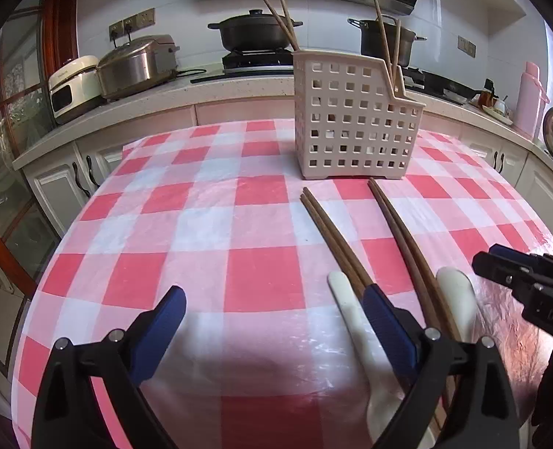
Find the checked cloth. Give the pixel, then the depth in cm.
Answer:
[202,219], 21.7 cm

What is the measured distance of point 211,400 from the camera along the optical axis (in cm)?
10.0

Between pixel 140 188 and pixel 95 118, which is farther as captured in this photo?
pixel 95 118

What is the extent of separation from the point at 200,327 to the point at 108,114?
1.759 feet

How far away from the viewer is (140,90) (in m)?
0.540

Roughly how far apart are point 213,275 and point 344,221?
127 mm

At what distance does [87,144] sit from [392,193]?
0.703 metres

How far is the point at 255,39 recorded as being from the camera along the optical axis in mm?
489

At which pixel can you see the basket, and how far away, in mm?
[353,120], 213 mm

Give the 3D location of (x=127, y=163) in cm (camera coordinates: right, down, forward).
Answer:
(-27.6, -11.4, 34.2)

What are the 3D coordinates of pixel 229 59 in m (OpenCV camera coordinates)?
(-0.134, -0.478, 0.518)

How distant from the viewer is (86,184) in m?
0.504

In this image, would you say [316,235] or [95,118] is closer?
[316,235]

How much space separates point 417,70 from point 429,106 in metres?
0.291

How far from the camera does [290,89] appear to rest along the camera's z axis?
1.314ft

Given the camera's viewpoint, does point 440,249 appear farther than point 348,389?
Yes

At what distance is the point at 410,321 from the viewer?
7.5cm

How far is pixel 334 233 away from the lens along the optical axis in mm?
195

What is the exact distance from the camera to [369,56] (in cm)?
57.0
